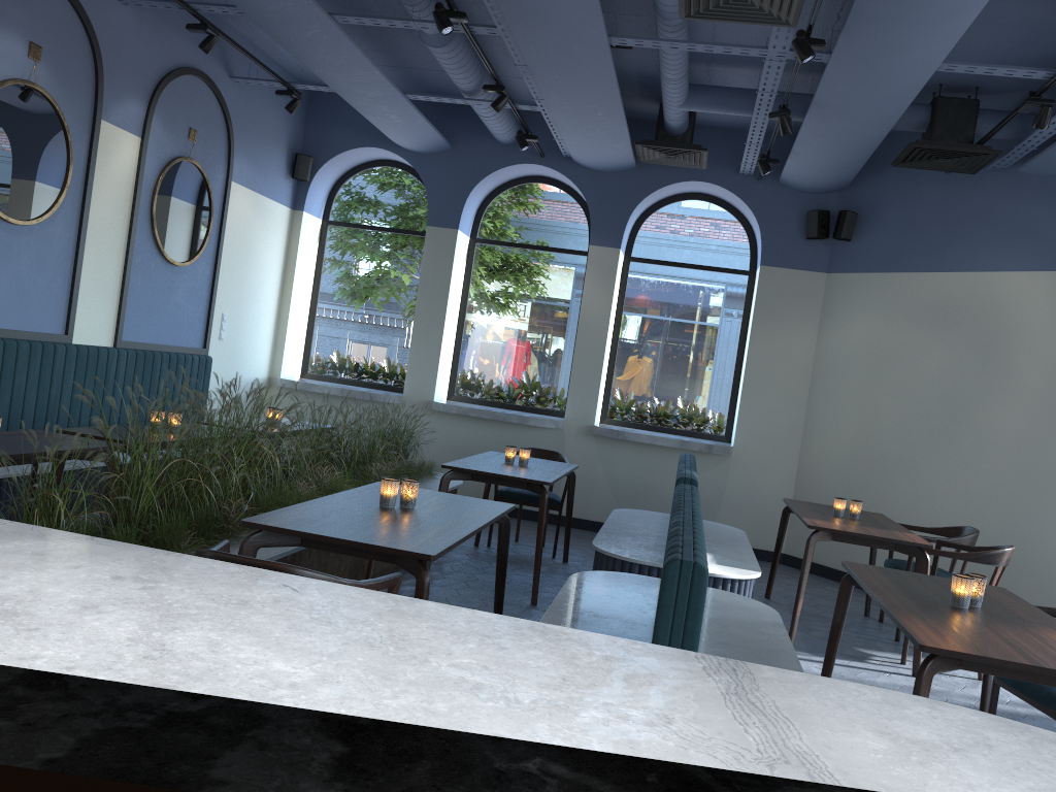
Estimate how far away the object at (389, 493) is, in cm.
384.1
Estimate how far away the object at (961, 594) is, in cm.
345.2
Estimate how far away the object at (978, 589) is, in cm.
351.3
